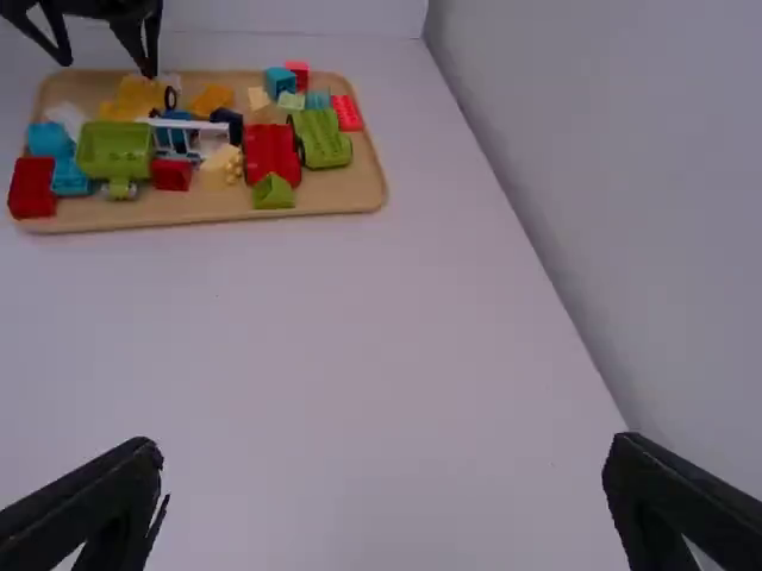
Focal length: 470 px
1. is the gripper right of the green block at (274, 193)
yes
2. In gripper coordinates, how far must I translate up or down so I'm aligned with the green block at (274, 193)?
1.9 inches down
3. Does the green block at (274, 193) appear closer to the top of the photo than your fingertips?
yes
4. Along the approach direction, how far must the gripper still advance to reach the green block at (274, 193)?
16.2 inches
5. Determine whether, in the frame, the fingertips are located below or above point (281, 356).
below
